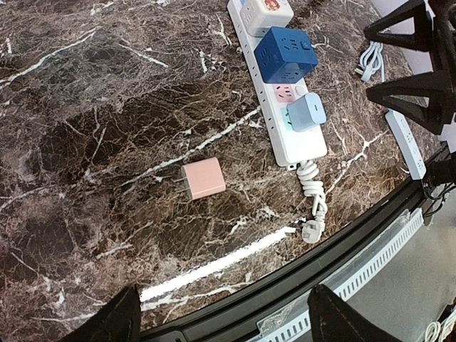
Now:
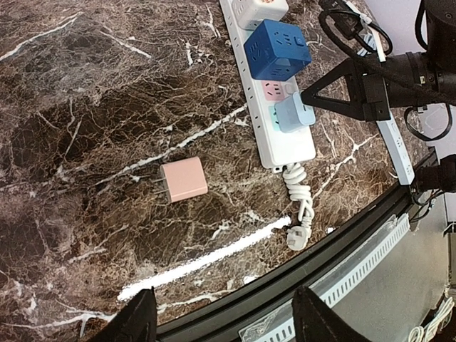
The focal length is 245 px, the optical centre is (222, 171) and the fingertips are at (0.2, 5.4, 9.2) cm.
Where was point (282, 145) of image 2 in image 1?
[295, 144]
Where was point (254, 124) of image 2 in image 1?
[267, 125]
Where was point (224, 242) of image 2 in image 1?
[242, 237]
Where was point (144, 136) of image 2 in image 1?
[165, 140]
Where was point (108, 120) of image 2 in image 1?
[131, 126]
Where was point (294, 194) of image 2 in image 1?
[308, 190]
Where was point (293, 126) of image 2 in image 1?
[304, 125]
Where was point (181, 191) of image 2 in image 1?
[200, 189]
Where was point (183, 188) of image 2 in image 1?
[203, 186]
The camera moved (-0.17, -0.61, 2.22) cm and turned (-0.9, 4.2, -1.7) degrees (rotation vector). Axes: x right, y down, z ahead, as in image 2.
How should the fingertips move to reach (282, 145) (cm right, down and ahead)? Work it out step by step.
Match in image 1: (295, 144)
Lens distortion: small
Without the rotation = (295, 144) rotated by (0.9, -4.2, 1.7) degrees = (277, 143)
Shift in x = 277 - 282 = -5 px, too small to triangulate
Depth ≈ 30.6 cm
Right of the camera ≈ 7.7 cm
Down from the camera ≈ -3.4 cm
Offset = (right, down, depth) - fingertips = (7.7, -3.4, 30.6) - (0.2, 5.4, 9.2) = (7.5, -8.8, 21.4) cm
If I closed now, would that point be between the fingertips? no
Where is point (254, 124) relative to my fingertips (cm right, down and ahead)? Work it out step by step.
Match in image 1: (267, 125)
Lens distortion: small
Without the rotation = (267, 125) rotated by (0.9, -4.2, 1.7) degrees = (250, 123)
Shift in x = 250 - 254 = -4 px, too small to triangulate
Depth ≈ 32.2 cm
Right of the camera ≈ 4.3 cm
Down from the camera ≈ -6.4 cm
Offset = (right, down, depth) - fingertips = (4.3, -6.4, 32.2) - (0.2, 5.4, 9.2) = (4.1, -11.8, 23.0) cm
If I closed now, would that point be between the fingertips? no
